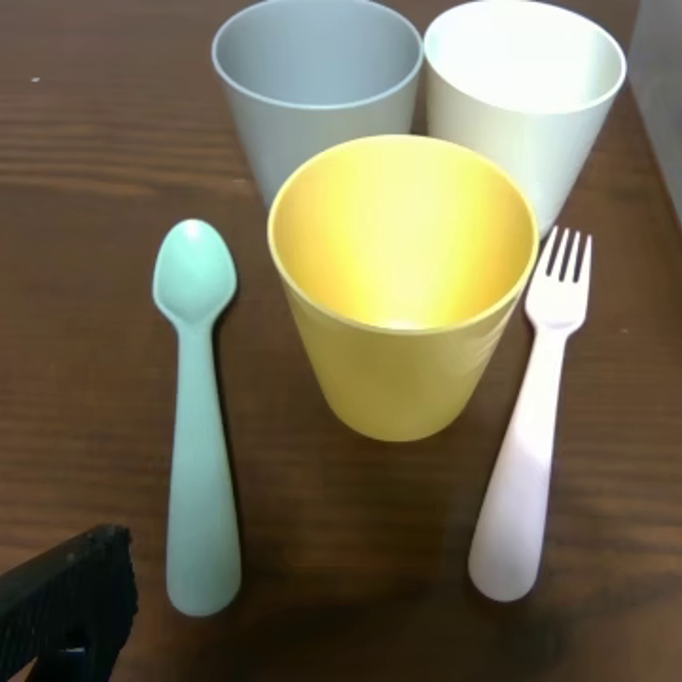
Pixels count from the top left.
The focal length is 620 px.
- Suppose the yellow cup at (x=400, y=220) was accidentally set down in the white cup at (x=525, y=74)'s spot. To return it, should it go right or left in this view?
- left
- Where, right or left, would the white cup at (x=525, y=74) be in a left-right mirrored copy of the picture?
- left
